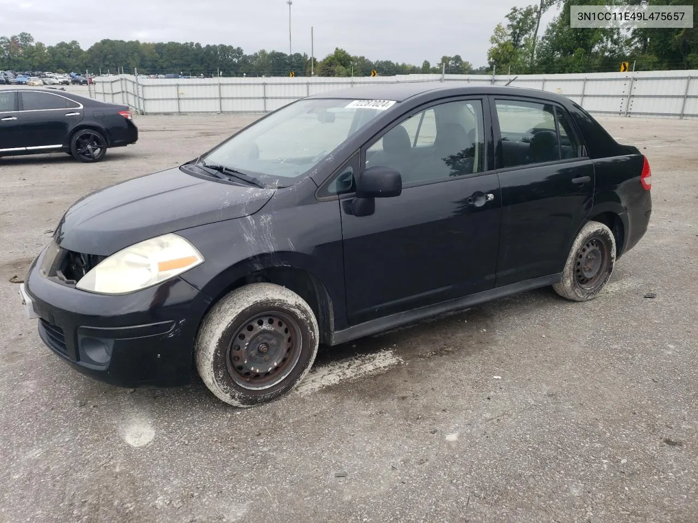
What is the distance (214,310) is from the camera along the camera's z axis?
9.01 ft

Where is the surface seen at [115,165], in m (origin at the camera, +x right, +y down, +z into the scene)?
(-4.79, -1.98, 11.30)

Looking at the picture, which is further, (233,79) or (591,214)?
(233,79)

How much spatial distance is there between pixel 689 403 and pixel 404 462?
5.49 feet

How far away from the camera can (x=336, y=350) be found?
12.0ft

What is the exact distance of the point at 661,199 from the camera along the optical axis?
27.1 feet

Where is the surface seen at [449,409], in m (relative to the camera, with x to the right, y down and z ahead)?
(0.54, 0.79, 2.95)

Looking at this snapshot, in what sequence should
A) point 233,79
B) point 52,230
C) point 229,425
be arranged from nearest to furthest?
point 229,425, point 52,230, point 233,79

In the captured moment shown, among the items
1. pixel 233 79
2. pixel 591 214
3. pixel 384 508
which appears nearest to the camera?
pixel 384 508

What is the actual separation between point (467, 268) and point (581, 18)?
2152 inches

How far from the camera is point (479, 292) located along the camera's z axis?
3.70 m

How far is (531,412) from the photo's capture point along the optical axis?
9.59 feet

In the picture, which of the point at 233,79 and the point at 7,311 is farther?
the point at 233,79

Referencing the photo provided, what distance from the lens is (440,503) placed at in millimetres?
2273

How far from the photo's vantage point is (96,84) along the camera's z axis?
110ft

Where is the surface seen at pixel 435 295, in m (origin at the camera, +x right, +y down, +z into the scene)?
(0.55, 0.21, 3.47)

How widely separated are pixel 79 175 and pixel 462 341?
8.72 meters

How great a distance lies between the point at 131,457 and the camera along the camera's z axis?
8.45 feet

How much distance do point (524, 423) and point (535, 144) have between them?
1988mm

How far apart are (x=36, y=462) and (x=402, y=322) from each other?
2.03 meters

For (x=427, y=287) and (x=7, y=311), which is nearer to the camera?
(x=427, y=287)

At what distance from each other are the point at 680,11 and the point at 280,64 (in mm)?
31908

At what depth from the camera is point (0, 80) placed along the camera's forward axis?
5700cm
